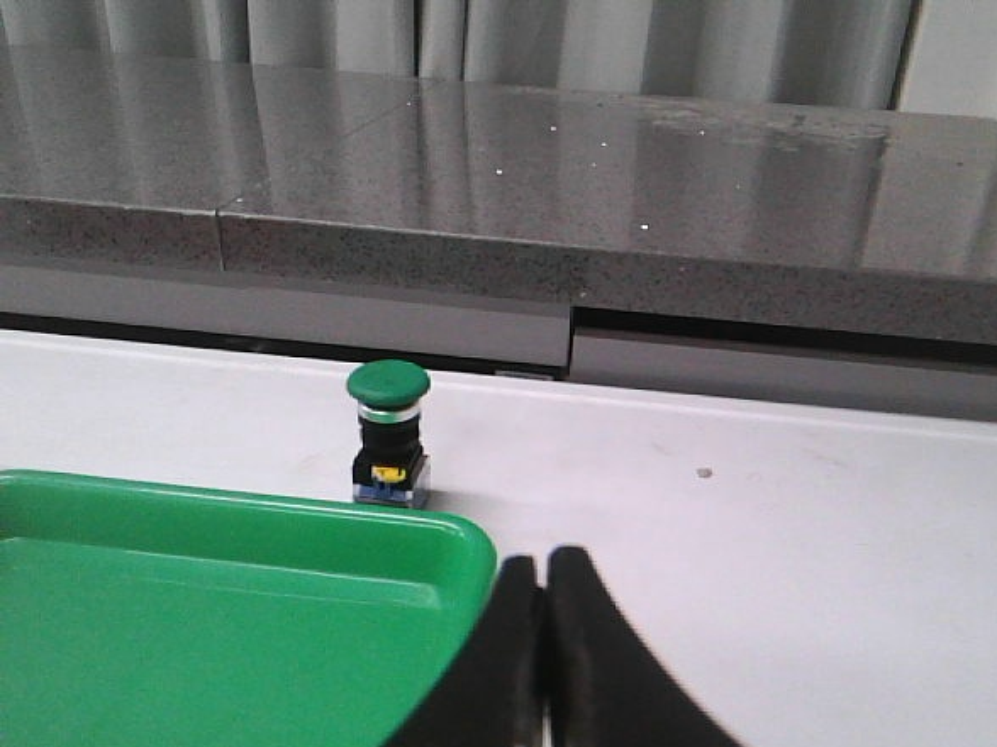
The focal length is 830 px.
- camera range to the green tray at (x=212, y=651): 33.4 cm.
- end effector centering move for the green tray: Left by 13.3 cm; down by 14.5 cm.
